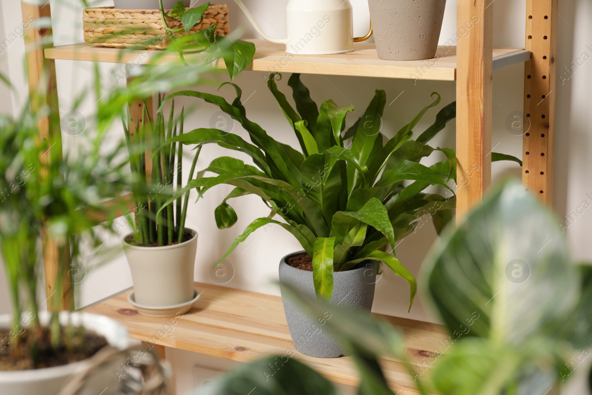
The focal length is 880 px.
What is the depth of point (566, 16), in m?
1.401
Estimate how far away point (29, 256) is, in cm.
88.4
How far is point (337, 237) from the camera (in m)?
1.401
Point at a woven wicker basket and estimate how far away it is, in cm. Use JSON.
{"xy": [141, 26], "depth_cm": 146.5}
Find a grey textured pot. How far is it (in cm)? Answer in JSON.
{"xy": [342, 295], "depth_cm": 139.8}
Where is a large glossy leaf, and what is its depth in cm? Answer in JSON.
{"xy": [504, 269], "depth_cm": 75.4}
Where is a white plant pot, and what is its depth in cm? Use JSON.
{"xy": [162, 272], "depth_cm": 161.0}
